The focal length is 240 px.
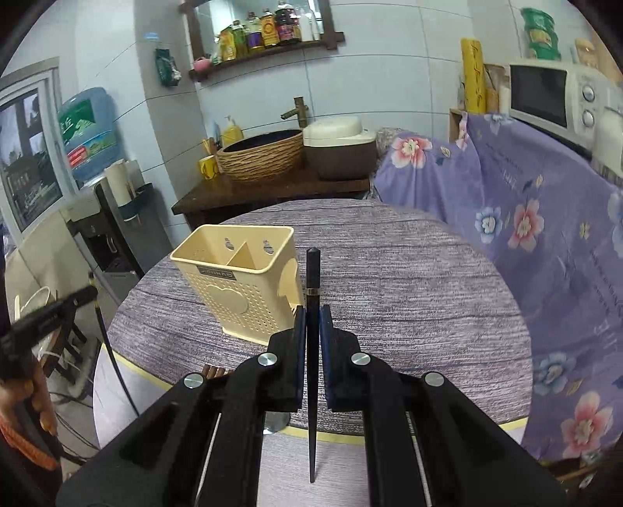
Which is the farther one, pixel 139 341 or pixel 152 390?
pixel 139 341

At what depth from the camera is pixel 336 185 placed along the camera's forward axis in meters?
0.76

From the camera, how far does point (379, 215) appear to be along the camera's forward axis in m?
0.54

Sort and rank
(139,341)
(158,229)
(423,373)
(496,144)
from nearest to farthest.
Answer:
(423,373), (139,341), (496,144), (158,229)

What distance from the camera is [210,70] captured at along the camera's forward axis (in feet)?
2.74

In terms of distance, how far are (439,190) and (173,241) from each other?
119.3 cm

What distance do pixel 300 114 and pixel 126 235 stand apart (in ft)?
3.04

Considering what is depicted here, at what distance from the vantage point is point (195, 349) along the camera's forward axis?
1.058 ft

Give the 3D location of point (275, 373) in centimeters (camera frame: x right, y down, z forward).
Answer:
(-1.2, 4.0, 7.1)

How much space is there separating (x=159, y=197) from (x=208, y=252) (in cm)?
87.0

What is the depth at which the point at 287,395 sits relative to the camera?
0.06 metres

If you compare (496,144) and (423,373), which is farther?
(496,144)

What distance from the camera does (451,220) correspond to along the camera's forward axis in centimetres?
66.5

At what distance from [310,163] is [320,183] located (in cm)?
7.6

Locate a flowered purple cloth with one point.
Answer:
(525, 218)

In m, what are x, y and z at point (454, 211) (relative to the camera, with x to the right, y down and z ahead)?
(0.461, -0.128, 0.672)

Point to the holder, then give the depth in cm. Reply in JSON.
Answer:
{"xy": [237, 281], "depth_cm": 22.9}

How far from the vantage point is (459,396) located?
0.05 metres

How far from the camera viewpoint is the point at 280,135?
1024mm
